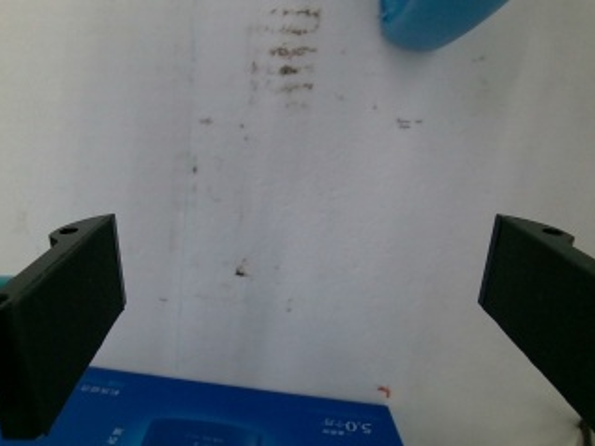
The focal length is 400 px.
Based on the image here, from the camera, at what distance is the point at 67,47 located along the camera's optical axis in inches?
9.51

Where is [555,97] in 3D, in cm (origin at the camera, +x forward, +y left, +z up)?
(26.4, -16.0, 7.8)

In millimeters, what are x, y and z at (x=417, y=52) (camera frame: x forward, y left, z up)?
(254, -73, 105)

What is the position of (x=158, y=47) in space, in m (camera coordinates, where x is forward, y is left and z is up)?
(0.245, 0.087, 0.110)

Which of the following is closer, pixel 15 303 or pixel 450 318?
pixel 15 303

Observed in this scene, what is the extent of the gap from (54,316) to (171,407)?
0.696 ft

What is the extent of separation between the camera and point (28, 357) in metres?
0.061

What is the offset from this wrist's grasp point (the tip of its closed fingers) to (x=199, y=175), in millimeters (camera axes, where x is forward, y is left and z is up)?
(147, 65, 37)

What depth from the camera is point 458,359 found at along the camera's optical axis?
291 millimetres

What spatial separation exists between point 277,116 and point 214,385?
192 millimetres

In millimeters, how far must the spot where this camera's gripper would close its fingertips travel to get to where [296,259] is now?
161

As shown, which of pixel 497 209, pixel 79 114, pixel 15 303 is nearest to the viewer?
pixel 15 303

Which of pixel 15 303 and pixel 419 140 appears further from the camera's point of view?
pixel 419 140

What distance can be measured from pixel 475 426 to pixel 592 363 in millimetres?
271

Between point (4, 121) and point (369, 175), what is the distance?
0.241 m

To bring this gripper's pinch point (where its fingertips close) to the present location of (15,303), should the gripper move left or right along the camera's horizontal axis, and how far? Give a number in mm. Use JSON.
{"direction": "left", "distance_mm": 45}

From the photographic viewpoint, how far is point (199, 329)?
278 millimetres

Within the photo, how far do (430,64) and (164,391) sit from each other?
275 mm

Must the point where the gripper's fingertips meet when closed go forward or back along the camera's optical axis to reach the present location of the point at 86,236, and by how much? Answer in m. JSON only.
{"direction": "back", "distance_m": 0.032}

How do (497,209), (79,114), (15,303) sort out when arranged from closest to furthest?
(15,303), (79,114), (497,209)

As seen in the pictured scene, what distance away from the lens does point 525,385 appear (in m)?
0.298

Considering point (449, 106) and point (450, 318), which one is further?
point (450, 318)

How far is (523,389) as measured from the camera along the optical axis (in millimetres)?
298

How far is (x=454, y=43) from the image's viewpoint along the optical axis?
0.834 ft

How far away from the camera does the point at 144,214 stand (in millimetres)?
262

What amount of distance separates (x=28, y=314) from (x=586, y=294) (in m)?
0.095

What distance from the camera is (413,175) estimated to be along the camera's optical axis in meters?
0.267
